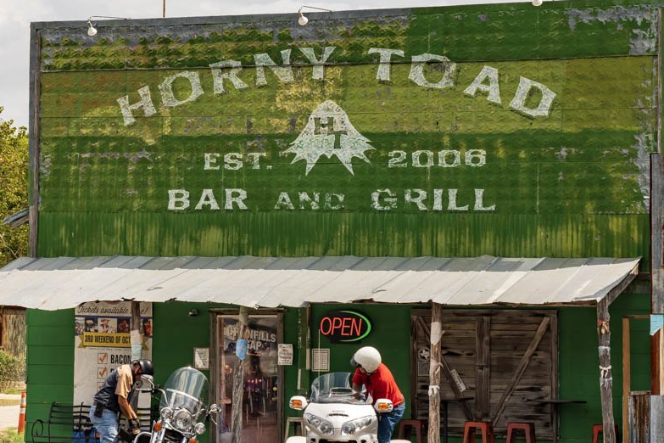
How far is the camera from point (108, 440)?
14.8 metres

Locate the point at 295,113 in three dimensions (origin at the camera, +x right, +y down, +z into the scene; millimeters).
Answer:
(-515, -1528, 17991)

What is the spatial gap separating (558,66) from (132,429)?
7.33m

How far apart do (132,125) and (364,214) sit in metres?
3.76

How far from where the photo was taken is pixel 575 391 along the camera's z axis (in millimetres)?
16740

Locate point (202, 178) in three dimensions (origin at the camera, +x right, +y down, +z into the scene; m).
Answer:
(-1.87, -0.62, 18.32)

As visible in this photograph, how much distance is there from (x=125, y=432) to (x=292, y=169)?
4.74 m

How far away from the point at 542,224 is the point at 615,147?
139cm

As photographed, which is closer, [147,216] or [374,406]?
[374,406]

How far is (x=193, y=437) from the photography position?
13641mm

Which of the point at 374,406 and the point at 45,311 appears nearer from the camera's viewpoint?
the point at 374,406

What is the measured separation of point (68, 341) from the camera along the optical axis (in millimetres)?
18968

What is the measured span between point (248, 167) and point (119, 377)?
453 cm

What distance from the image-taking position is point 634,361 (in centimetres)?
1646

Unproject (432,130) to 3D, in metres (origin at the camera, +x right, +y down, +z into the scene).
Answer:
(1.38, -1.25, 17.46)

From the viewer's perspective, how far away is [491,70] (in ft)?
56.8

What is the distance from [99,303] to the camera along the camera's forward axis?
18.9 m

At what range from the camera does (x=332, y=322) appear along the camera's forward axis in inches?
699

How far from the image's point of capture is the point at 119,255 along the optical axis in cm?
1859

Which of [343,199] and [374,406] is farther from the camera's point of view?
[343,199]

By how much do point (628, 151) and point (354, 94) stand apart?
385 centimetres
